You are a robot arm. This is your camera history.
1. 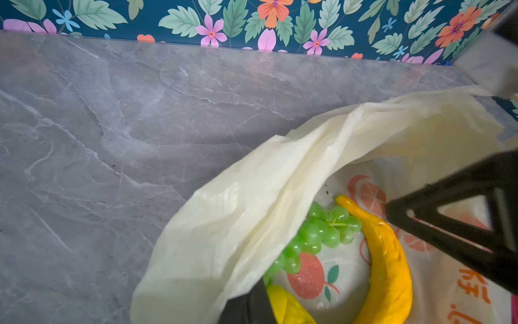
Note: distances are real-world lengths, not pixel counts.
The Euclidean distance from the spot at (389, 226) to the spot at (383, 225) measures 0.8cm.
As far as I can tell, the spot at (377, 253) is 20.8cm from the camera.
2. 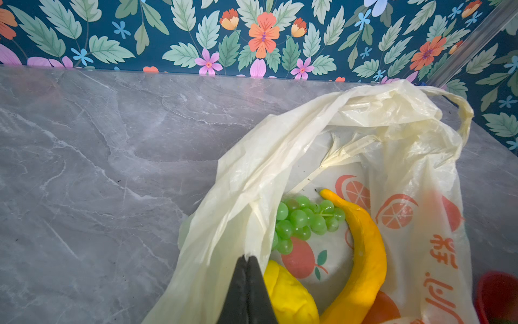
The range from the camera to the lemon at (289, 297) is 14.4cm.
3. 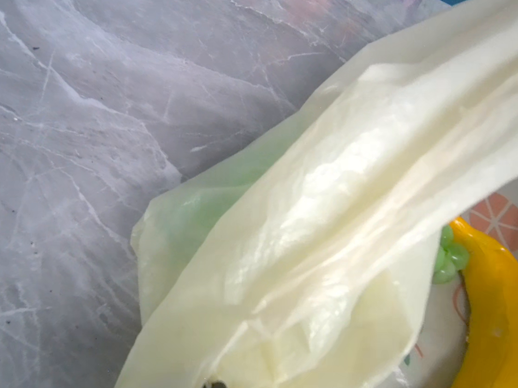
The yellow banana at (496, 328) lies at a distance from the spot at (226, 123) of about 19.8cm.
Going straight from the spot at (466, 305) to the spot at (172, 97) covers 23.4cm.
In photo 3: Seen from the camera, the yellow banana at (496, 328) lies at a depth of 19.9cm.
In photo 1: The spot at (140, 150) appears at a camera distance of 22.5cm.
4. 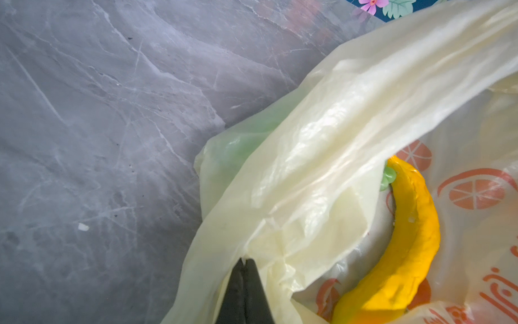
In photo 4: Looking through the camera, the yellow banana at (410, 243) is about 17.4cm away.
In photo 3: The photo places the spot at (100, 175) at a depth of 15.1cm.
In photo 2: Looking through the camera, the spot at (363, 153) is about 27.7cm away.
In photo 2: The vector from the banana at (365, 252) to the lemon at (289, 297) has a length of 12.1cm.
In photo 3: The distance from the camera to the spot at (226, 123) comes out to 20.4cm.
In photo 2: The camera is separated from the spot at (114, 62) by 38.9cm.
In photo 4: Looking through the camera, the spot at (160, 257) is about 11.6cm away.
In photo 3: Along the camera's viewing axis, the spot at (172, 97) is 19.4cm out.
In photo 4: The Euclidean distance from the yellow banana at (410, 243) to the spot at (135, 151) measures 23.7cm.
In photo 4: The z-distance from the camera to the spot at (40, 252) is 9.4cm.
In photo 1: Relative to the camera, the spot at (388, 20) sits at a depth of 44.5cm.
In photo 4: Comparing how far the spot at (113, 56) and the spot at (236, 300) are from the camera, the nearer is the spot at (236, 300).
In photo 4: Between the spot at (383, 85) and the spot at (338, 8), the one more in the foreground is the spot at (383, 85).
